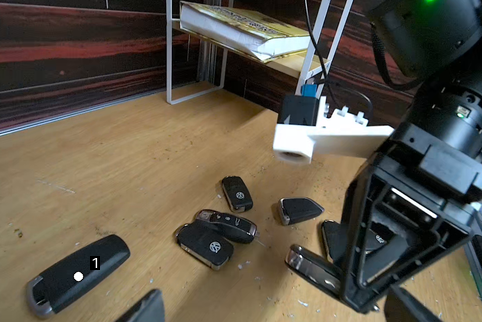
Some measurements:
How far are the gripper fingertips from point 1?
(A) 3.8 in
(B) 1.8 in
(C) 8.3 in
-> C
